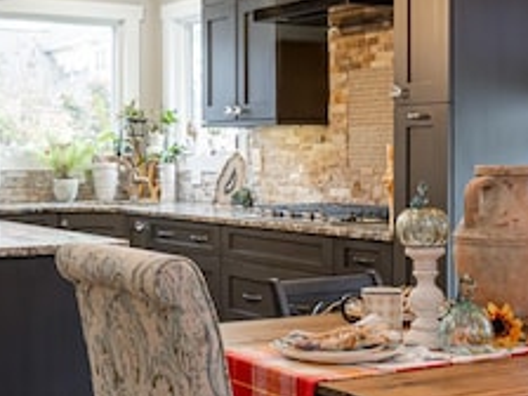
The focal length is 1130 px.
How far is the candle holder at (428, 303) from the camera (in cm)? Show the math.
Opposite edges: (425, 246), (426, 347)
Physical size ~ 21.8 cm
Size in the image = sqrt((426 - 425)**2 + (347 - 246)**2) = 101 px
Depth = focal length * physical size / size in the image = 1130 * 21.8 / 101 = 243.9 cm
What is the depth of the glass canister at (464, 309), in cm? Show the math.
Opposite edges: (465, 275), (465, 351)
Physical size ~ 15.5 cm
Size in the image = 351 - 275 = 76 px
Depth = focal length * physical size / size in the image = 1130 * 15.5 / 76 = 230.5 cm
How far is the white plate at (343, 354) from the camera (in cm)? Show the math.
Opposite edges: (275, 350), (399, 353)
Physical size ~ 23.6 cm
Size in the image = sqrt((399 - 275)**2 + (353 - 350)**2) = 124 px
Depth = focal length * physical size / size in the image = 1130 * 23.6 / 124 = 215.1 cm
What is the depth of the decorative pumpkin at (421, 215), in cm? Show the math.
Opposite edges: (423, 182), (422, 248)
Physical size ~ 14.0 cm
Size in the image = sqrt((423 - 422)**2 + (248 - 182)**2) = 66 px
Depth = focal length * physical size / size in the image = 1130 * 14.0 / 66 = 239.7 cm
